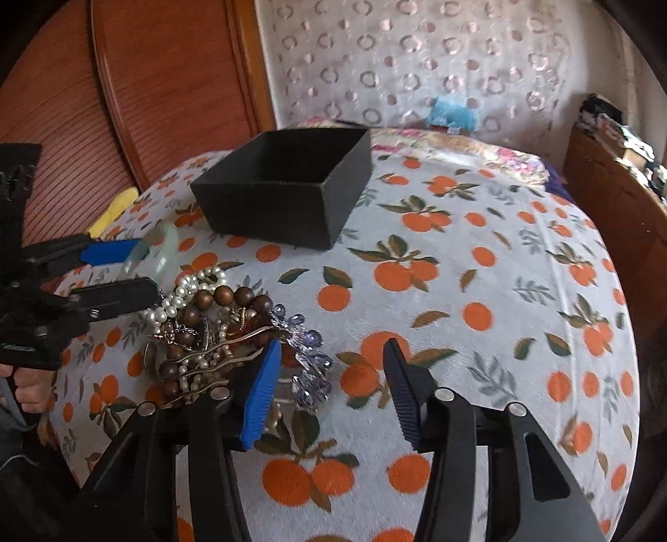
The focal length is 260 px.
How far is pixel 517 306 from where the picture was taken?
142 millimetres

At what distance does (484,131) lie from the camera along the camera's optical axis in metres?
1.42

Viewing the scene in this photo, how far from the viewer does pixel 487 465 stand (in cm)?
8.6

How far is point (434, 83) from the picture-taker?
4.414ft

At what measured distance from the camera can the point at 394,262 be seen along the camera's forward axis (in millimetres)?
180

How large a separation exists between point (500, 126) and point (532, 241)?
1.91 m

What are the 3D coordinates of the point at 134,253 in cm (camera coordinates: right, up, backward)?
(-15.2, 2.1, -15.5)

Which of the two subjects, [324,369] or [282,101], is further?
[282,101]

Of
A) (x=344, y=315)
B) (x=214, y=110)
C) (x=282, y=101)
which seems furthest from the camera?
(x=282, y=101)

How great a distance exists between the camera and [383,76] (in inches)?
56.79

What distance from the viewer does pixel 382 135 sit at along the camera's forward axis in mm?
1132

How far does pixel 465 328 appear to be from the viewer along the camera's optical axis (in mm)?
140

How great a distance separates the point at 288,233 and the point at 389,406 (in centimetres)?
14.1

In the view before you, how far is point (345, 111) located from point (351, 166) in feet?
6.75

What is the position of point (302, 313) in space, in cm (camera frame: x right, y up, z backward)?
(-1.9, -2.0, -16.1)

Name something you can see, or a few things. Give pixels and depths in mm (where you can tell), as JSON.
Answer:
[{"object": "bangle", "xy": [165, 244]}, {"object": "wooden headboard", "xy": [166, 84]}, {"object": "yellow cloth", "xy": [112, 210]}, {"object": "bedspread", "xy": [479, 271], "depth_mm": 166}, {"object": "purple crystal hairpiece", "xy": [306, 355], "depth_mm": 136}]

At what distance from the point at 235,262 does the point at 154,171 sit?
904mm

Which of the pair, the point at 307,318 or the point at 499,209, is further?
the point at 499,209
